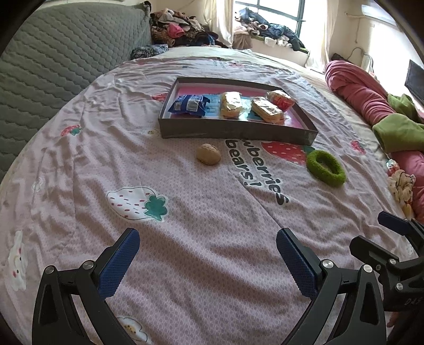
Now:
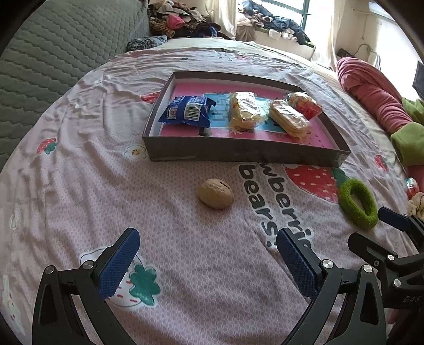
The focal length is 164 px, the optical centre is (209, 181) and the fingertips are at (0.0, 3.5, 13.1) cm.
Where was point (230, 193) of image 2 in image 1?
[218, 152]
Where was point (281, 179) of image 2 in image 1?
[257, 148]
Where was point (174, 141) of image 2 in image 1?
[180, 122]
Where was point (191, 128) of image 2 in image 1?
[192, 116]
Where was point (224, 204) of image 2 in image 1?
[214, 159]
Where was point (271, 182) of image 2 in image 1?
[249, 150]
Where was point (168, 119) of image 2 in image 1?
[175, 110]
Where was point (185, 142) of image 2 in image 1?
[188, 122]
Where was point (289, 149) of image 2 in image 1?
[263, 128]
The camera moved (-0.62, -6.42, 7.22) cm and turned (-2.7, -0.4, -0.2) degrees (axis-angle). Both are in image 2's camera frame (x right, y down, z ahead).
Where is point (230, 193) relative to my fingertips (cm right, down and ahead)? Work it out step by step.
Same point in image 1: (218, 152)
Lens distortion: small
Corrected for the turn = (218, 152) rotated by (2.7, 0.4, 0.2) degrees = (219, 144)
Disparity in y = 144 - 193 = -49 px
Pixels from centre = 144 - 181 = -37 px
Depth = (focal length * move down - pixels from centre * move ahead) / disparity = (164 * (-6.42) - (-37) * 7.22) / (-49) = (-1052.88 - (-267.14)) / (-49) = -785.74 / (-49) = 16.0 cm
Right of the camera = (x - centre x) * depth / focal length = (230 - 209) * 16.0 / 164 = 2.0 cm
Down from the camera = (y - centre y) * depth / focal length = (193 - 181) * 16.0 / 164 = 1.2 cm
Offset = (right, down, depth) - fingertips = (2.0, 1.2, 16.0) - (0.0, 3.5, 13.1) = (2.0, -2.3, 2.9) cm
Is that point where the fingertips would close? no
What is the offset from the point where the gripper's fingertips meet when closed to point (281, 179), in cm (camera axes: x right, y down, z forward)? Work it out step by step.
Same point in image 1: (257, 148)
Lens distortion: small
Corrected for the turn = (257, 148) rotated by (2.7, 0.4, 0.2) degrees = (259, 140)
Disparity in y = 140 - 179 = -39 px
Pixels from centre = 140 - 181 = -41 px
Depth = (focal length * move down - pixels from centre * move ahead) / disparity = (164 * (-6.42) - (-41) * 7.22) / (-39) = (-1052.88 - (-296.02)) / (-39) = -756.86 / (-39) = 19.4 cm
Right of the camera ≈ 9.1 cm
Down from the camera ≈ -0.3 cm
Offset = (right, down, depth) - fingertips = (9.1, -0.3, 19.4) - (0.0, 3.5, 13.1) = (9.1, -3.8, 6.3) cm
Is that point where the fingertips would close? no
